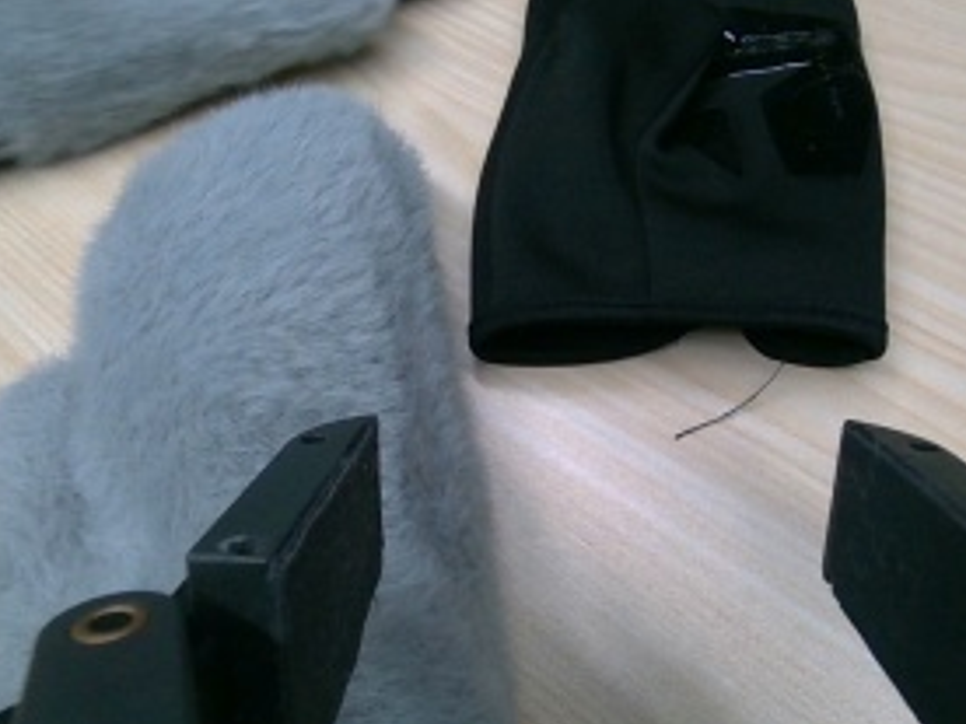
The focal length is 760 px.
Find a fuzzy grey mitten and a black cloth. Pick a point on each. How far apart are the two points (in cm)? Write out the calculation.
Fuzzy grey mitten: pixel (260, 320), depth: about 15.1 cm
Black cloth: pixel (677, 201), depth: about 17.8 cm
Gap across the image: about 9.4 cm
Depth gap = 17.8 - 15.1 = 2.7 cm
Straight-line distance = sqrt(gap across the image^2 + depth gap^2) = sqrt(9.4^2 + 2.7^2) = 9.8 cm
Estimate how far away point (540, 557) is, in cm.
15.3
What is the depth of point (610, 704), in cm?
13.9
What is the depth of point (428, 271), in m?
0.17
